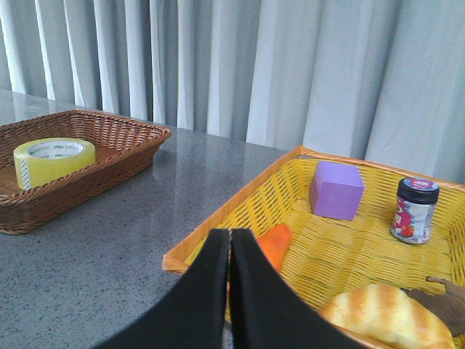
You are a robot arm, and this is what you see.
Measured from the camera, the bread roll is 297 millimetres away.
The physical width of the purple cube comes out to 74 millimetres.
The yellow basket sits 440 millimetres from the camera.
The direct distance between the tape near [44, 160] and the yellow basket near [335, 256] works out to 424 millimetres.
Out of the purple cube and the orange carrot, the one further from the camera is the purple cube.
